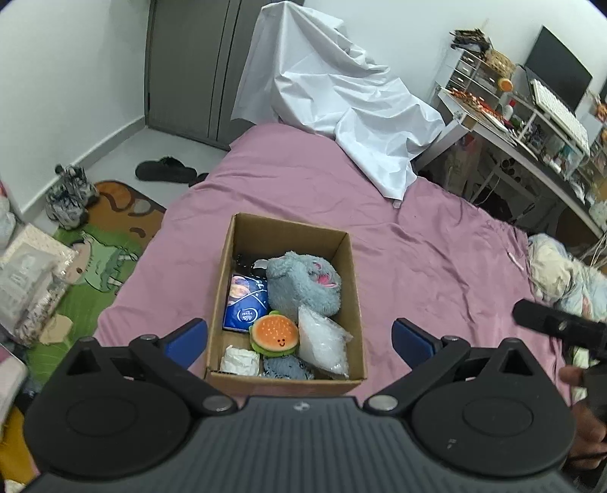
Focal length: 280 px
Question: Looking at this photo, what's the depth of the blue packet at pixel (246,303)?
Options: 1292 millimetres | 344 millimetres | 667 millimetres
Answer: 344 millimetres

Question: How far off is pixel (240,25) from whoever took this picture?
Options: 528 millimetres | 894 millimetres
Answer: 894 millimetres

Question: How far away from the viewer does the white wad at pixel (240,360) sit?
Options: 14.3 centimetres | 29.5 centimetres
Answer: 29.5 centimetres

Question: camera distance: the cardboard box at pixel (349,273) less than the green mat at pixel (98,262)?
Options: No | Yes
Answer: Yes

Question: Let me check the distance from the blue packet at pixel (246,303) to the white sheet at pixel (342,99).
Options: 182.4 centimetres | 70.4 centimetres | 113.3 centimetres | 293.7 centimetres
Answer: 70.4 centimetres

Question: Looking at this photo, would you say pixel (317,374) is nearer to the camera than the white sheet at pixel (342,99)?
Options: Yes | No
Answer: Yes

